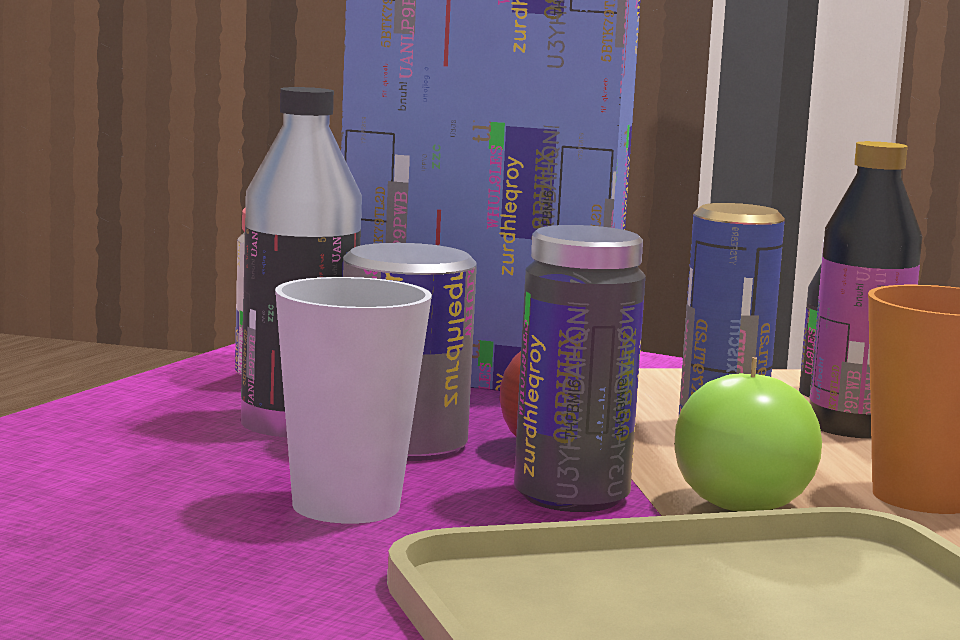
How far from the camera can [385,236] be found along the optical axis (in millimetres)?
1159

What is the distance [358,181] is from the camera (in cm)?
115.6

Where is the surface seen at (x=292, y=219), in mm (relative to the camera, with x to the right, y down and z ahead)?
(-104, -56, 1010)

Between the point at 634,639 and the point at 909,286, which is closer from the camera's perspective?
the point at 634,639

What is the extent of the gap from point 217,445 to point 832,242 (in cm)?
38.1

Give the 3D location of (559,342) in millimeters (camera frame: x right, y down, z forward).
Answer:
(39, 11, 906)

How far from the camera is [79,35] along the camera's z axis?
4.489 m

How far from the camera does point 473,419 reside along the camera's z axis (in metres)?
1.094

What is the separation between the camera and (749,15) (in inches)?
94.63

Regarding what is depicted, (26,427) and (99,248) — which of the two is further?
(99,248)

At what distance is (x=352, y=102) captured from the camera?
1.147 metres

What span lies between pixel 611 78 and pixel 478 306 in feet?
0.547

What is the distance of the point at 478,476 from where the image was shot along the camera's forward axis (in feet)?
3.216

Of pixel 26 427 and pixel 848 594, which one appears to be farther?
pixel 26 427

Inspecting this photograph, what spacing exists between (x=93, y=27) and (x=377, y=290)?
12.225 feet

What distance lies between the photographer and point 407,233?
1156 mm

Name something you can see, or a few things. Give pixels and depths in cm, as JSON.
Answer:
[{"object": "can", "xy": [731, 293], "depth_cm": 105.4}, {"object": "bottle", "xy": [291, 239], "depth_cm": 101.2}]

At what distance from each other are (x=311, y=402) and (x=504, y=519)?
11.6cm
